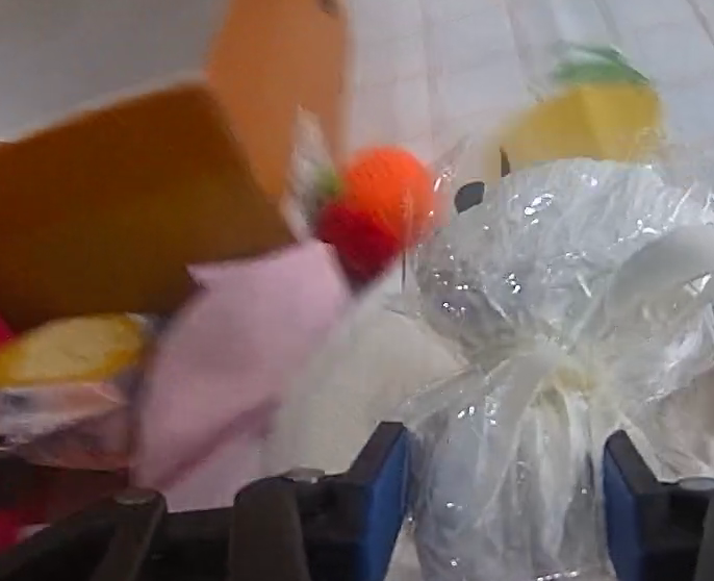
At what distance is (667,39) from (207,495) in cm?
30.1

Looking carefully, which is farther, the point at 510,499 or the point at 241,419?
the point at 241,419

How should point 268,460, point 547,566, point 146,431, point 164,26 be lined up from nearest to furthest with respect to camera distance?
point 547,566, point 268,460, point 146,431, point 164,26

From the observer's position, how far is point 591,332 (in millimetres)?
130

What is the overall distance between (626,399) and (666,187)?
4.2cm

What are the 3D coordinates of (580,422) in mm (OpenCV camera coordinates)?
(36, 22, 122)

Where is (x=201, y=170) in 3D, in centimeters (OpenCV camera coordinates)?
(-5.2, -3.9, 25.4)

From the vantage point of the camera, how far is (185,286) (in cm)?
29.7

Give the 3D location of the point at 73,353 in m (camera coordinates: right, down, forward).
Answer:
(-0.090, 0.020, 0.237)

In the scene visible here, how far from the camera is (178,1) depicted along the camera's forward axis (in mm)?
426

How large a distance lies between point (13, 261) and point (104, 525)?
228 millimetres

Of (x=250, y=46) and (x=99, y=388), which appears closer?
(x=99, y=388)

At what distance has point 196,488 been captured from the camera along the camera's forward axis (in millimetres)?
235

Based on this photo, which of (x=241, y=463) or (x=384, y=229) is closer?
(x=241, y=463)

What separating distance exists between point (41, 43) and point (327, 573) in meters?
0.45

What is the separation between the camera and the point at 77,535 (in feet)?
0.28

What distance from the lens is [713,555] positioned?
2.83 inches

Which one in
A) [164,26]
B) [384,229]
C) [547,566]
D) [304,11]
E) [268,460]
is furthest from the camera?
[164,26]

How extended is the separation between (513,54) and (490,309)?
0.922 ft

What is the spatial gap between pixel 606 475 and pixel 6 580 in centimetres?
8.5

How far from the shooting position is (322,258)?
27.4 centimetres

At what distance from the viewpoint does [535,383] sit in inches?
4.95

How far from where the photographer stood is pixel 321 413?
0.22m
